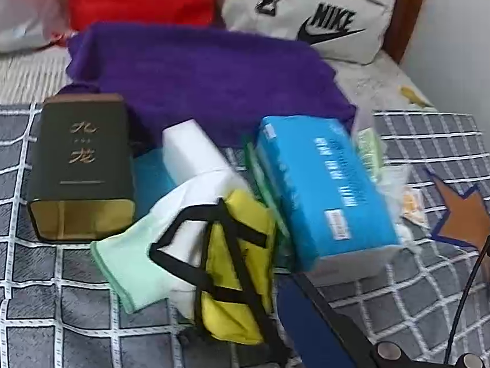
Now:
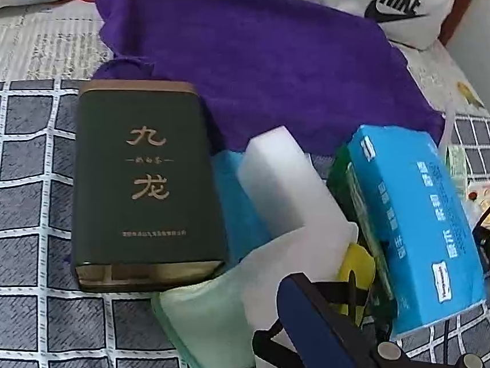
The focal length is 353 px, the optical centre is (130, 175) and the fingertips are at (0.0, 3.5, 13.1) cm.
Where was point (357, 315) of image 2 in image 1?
[253, 250]
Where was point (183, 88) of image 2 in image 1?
[114, 98]
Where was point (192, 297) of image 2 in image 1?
[119, 240]
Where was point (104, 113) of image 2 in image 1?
[56, 116]
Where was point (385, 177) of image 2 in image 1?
[283, 150]
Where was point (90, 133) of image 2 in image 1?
[45, 129]
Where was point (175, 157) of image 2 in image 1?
[101, 139]
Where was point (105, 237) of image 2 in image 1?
[48, 187]
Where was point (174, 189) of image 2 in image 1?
[98, 156]
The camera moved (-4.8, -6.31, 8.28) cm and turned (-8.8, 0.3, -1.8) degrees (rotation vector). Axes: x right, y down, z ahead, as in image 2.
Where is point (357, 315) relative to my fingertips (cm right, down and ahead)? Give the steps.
In image 1: (253, 250)
Lens distortion: too large to triangulate
Depth ≈ 16.7 cm
Right of the camera ≈ 13.5 cm
Down from the camera ≈ 8.3 cm
From the fingertips = (right, down, depth) - fingertips = (13.5, 8.3, 16.7) - (0.0, 3.5, 13.1) = (13.5, 4.8, 3.6) cm
Would closing now pinch that exact spot? no
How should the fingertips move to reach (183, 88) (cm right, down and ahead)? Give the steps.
In image 1: (114, 98)
Lens distortion: small
With the camera's turn undone = (114, 98) rotated by (8.8, -0.3, 1.8) degrees = (115, 38)
Parallax in x = 115 - 183 = -68 px
Pixels from centre = 115 - 130 = -15 px
Depth = (focal length · move right - pixels from centre · move ahead) / parallax = (353 · (-4.8) - (-15) · 8.28) / (-68) = (-1694.4 - (-124.2)) / (-68) = -1570.2 / (-68) = 23.1 cm
Right of the camera = (x - centre x) · depth / focal length = (183 - 130) · 23.1 / 353 = 3.5 cm
Down from the camera = (y - centre y) · depth / focal length = (88 - 175) · 23.1 / 353 = -5.7 cm
From the fingertips = (right, down, depth) - fingertips = (3.5, -5.7, 23.1) - (0.0, 3.5, 13.1) = (3.5, -9.2, 10.0) cm
Would closing now pinch that exact spot? no
